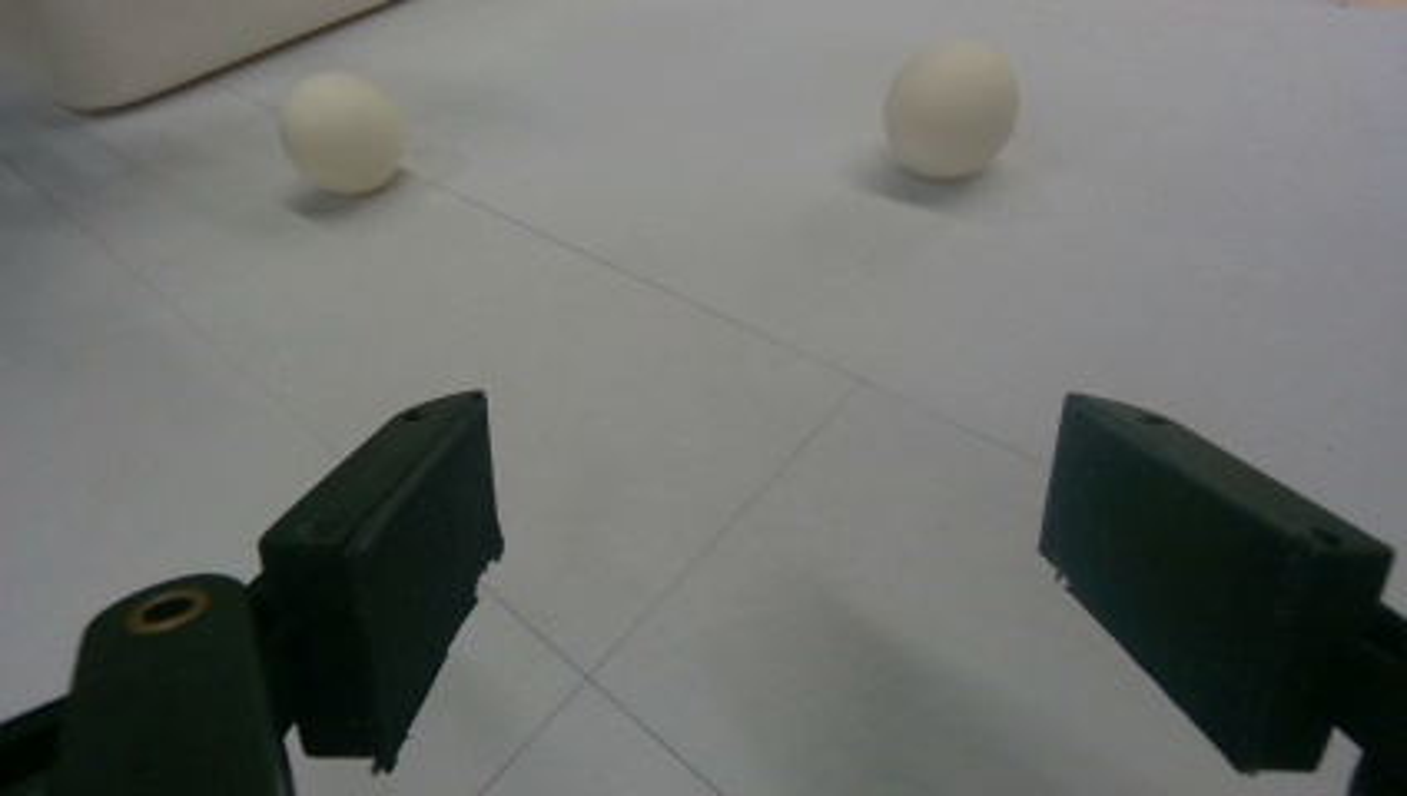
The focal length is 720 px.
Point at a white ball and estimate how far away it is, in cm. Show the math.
Position in the image: (954, 101)
Opposite edges: (884, 111), (1017, 111)
Size in pixels = 1017 - 884 = 133 px
Actual size ~ 3.8 cm
Distance from the camera = focal length * actual size / size in pixels = 720 * 3.8 / 133 = 20.6 cm
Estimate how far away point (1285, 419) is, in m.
0.155
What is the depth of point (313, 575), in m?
0.063
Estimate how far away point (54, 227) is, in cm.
26.7
